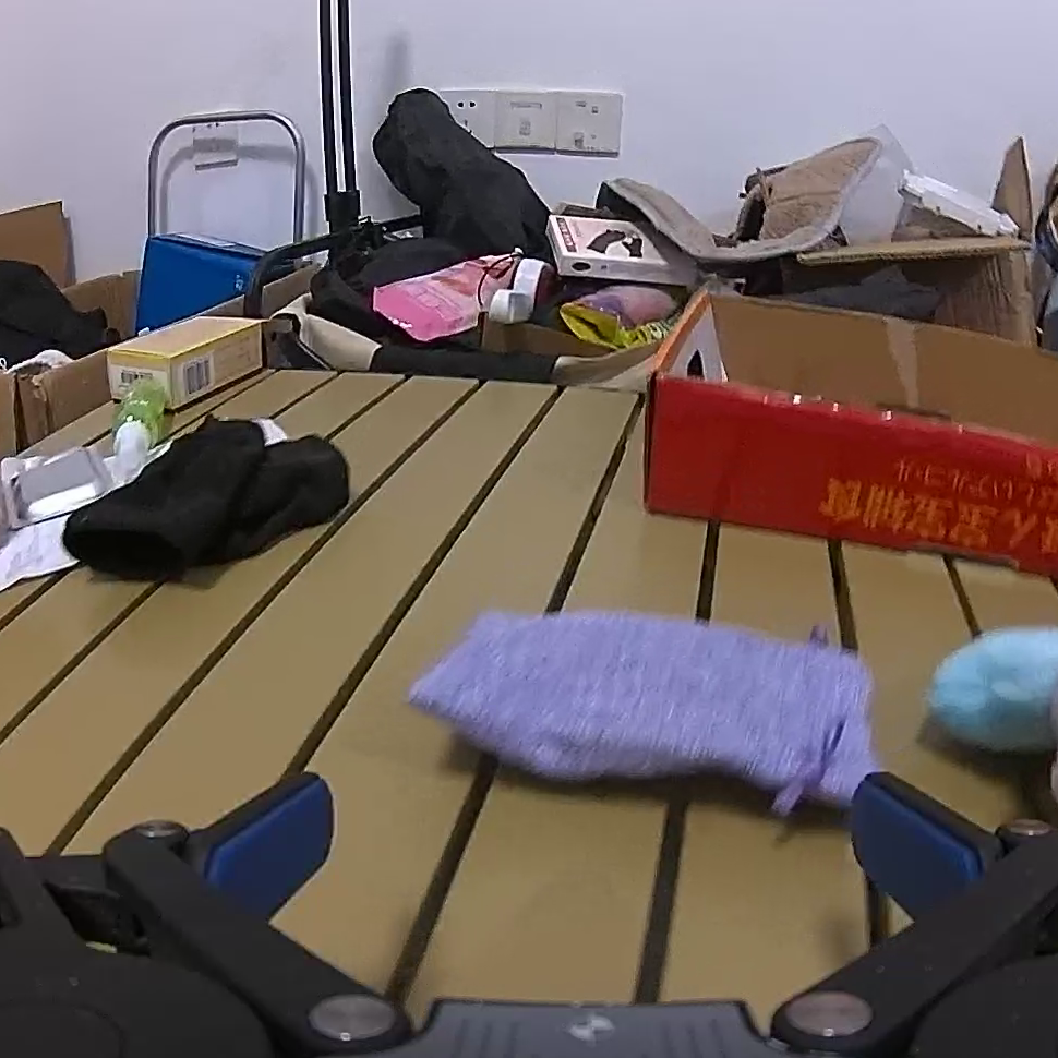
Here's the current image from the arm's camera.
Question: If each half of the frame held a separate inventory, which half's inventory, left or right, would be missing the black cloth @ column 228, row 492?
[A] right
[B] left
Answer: [A]

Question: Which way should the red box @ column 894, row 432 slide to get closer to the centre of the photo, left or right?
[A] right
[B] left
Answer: [B]

